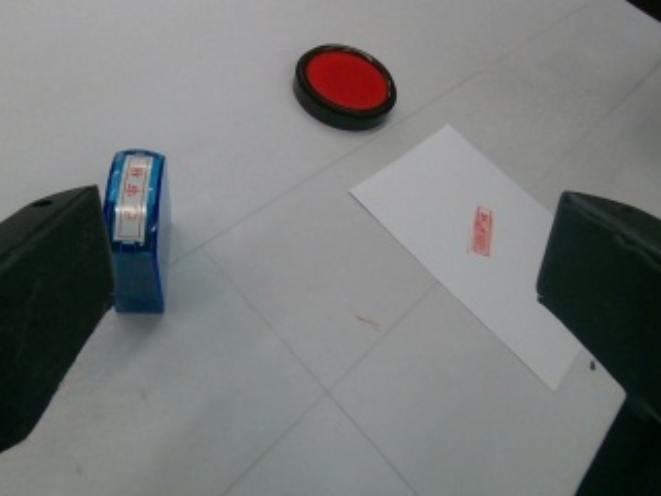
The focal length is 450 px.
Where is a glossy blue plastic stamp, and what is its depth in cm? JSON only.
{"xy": [135, 201], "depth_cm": 16.0}
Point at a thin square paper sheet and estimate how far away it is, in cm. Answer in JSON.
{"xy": [467, 222], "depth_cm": 26.9}
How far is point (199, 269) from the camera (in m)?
0.214
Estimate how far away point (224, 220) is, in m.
0.231
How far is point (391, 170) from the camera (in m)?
0.276
